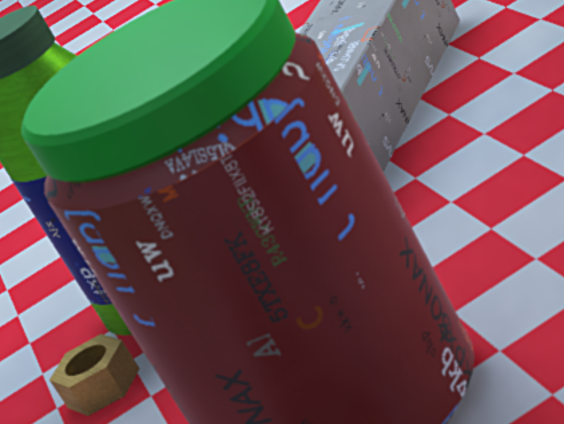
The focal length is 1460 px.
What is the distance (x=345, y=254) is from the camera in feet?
1.23

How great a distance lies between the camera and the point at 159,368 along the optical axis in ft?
1.31

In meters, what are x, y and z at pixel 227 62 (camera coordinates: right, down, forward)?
(-0.013, -0.036, 0.353)

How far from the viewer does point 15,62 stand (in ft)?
1.66

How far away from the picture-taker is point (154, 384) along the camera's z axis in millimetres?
507

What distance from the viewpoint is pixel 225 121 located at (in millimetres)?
357

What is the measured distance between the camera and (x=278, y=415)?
1.267 feet

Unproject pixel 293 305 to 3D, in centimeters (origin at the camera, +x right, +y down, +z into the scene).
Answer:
(0.3, 2.4, 37.2)

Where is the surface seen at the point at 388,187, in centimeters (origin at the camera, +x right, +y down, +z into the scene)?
(2.9, -0.7, 39.9)

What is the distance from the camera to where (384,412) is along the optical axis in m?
0.39

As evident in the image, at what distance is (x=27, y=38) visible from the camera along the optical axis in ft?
1.66

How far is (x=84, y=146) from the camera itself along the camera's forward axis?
35.7 centimetres
